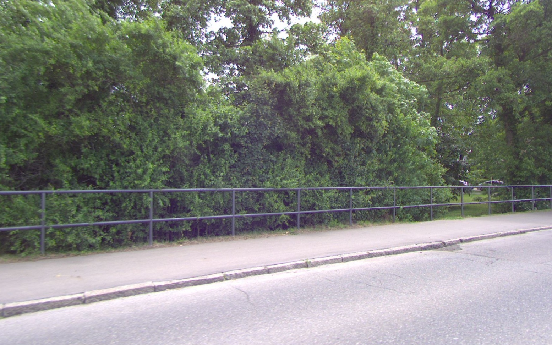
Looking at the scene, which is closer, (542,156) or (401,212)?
(401,212)

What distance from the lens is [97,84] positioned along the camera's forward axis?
22.6 ft

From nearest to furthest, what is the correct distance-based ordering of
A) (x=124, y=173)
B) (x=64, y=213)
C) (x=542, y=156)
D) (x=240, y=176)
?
(x=64, y=213)
(x=124, y=173)
(x=240, y=176)
(x=542, y=156)

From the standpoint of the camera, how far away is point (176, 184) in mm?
8123

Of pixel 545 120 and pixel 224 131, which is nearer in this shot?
pixel 224 131

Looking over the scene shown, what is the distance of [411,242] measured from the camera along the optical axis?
7.99 m

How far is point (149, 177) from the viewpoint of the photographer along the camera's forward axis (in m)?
7.38

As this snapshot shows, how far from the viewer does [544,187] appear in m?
20.7

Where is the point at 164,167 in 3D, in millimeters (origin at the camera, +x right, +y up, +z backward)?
(-2368, 98, -7301)

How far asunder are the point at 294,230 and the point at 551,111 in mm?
21165

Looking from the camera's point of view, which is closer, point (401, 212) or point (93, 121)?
point (93, 121)

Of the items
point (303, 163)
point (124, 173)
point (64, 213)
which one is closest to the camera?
point (64, 213)

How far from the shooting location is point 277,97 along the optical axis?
10150 mm

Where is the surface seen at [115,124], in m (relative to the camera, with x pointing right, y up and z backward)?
(-3.27, 0.94, -6.90)

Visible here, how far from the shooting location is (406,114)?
12087 millimetres

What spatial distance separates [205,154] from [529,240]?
320 inches

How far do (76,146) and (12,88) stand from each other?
5.17 ft

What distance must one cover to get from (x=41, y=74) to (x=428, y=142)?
12249mm

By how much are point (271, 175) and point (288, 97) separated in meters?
2.06

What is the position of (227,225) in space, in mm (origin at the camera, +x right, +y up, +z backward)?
(-1224, -1285, -8749)

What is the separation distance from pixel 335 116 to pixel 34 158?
7639mm

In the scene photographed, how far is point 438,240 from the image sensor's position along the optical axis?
848 cm

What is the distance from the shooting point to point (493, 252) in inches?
289
